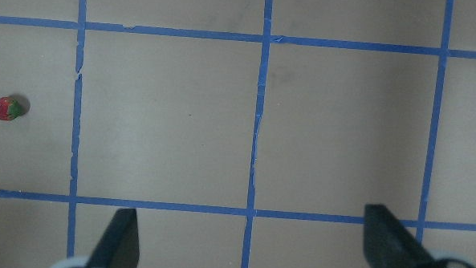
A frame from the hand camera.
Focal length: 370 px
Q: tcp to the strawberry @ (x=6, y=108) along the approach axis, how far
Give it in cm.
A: 30.6 cm
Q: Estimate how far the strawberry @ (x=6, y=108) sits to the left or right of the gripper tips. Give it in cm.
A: Left by 28.6 cm
